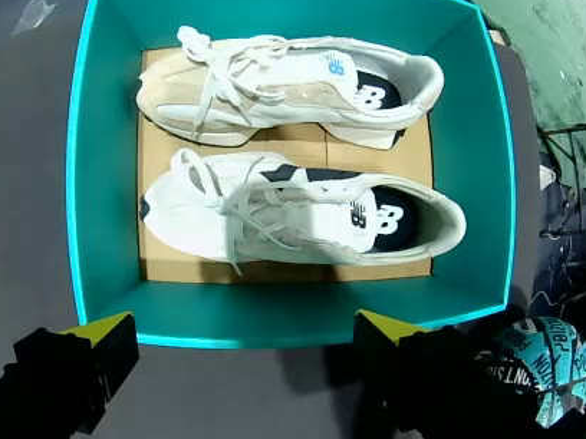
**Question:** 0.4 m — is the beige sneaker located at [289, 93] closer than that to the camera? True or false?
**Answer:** True.

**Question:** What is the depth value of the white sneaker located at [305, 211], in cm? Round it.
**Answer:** 24 cm.

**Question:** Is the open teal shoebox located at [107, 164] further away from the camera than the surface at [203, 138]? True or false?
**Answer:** False.

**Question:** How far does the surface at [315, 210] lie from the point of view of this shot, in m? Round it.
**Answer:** 0.24 m.

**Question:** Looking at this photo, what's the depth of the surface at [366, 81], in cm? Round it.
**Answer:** 29 cm.

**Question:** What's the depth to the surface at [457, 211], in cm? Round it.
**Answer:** 23 cm.

